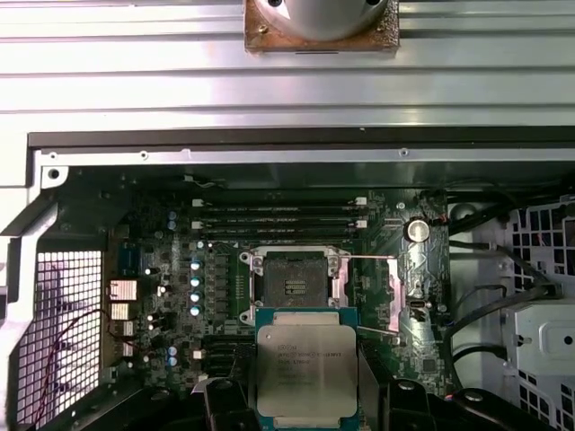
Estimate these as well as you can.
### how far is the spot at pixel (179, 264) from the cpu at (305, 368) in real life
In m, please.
0.213 meters

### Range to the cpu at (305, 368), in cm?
15.2 centimeters

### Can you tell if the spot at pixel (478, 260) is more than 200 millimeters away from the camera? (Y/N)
Y

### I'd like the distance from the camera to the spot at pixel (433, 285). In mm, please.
328 millimeters

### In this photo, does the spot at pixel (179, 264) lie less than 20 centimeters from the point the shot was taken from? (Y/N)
N

